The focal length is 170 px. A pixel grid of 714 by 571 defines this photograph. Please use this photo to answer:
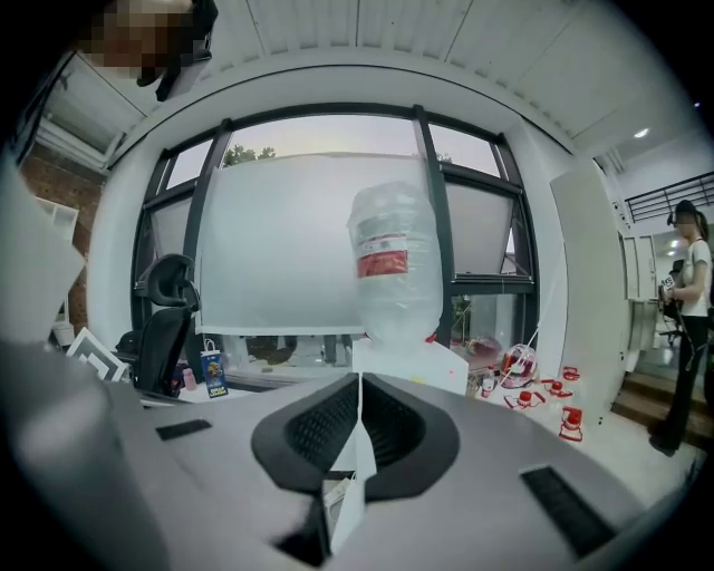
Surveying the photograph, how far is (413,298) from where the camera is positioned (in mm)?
398

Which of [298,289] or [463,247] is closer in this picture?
[298,289]

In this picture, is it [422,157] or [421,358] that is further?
[422,157]

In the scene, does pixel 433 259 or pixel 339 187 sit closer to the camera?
pixel 433 259

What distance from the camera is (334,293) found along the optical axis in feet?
3.288

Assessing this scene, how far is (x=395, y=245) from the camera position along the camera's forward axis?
0.405 metres

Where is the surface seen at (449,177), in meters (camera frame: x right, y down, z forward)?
(0.664, -0.822, 1.042)

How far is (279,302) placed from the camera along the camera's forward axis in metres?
0.985

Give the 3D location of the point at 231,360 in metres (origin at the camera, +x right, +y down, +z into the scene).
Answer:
(-0.980, 0.557, 1.043)

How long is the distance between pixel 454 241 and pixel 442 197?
34.0 cm

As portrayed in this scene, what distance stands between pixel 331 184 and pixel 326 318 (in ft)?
2.866

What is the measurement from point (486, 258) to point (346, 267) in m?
1.141

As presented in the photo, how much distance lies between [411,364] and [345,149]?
4.587 ft

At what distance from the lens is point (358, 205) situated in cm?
46.0

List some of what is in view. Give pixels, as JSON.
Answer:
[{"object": "water bottle", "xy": [391, 262]}]

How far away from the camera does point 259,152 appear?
1.017 m

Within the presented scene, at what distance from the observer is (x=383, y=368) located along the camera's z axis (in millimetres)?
373

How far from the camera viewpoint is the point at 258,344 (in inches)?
41.24
